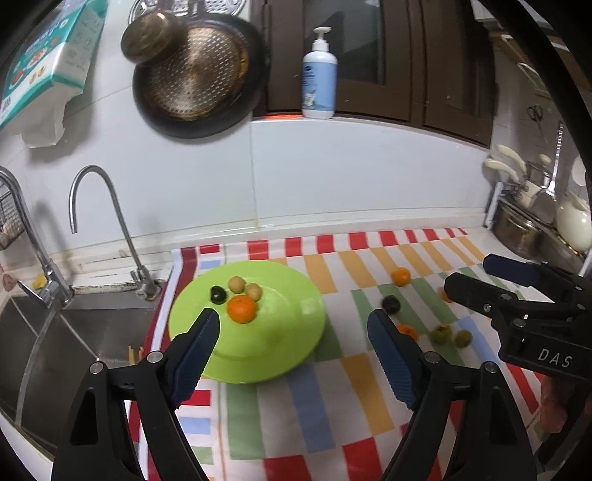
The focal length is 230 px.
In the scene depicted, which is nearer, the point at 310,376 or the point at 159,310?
the point at 310,376

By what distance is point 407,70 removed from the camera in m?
0.35

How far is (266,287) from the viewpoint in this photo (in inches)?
13.88

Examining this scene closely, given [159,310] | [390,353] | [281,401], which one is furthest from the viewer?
[159,310]

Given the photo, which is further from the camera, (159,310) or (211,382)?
(159,310)

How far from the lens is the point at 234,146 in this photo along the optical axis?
343 millimetres

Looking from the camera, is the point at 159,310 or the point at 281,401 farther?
the point at 159,310

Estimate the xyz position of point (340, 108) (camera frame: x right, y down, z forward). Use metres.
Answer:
(0.098, -0.293, 0.395)

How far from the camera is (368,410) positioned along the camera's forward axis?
0.19 m

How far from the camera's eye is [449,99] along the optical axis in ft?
1.28

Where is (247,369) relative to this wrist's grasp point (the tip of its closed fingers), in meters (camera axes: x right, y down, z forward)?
(-0.052, 0.099, 0.100)

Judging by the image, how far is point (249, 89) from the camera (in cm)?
26.8

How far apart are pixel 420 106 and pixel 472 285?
20.54 inches

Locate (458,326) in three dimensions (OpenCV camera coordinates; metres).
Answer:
(0.259, 0.118, 0.274)

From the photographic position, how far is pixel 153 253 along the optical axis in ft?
1.33

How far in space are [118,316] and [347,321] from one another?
1.306 feet

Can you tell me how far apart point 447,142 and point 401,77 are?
188mm

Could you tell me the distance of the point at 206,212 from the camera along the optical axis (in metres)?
0.40

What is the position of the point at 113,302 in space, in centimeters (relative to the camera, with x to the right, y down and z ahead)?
(-35.4, 10.1, 33.6)

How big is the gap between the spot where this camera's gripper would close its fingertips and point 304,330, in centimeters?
16.2

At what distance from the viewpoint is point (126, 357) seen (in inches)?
9.91

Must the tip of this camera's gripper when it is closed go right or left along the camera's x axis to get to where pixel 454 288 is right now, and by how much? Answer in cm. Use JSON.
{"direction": "right", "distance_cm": 9.8}

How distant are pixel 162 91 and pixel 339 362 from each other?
44.4 centimetres

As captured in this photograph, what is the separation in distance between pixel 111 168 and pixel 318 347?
46.3 cm

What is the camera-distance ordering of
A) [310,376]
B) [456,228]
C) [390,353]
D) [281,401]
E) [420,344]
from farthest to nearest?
[456,228]
[420,344]
[310,376]
[281,401]
[390,353]

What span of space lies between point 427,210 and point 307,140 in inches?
13.98

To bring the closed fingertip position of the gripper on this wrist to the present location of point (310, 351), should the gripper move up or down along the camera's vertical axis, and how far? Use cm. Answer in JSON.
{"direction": "down", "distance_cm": 8.2}
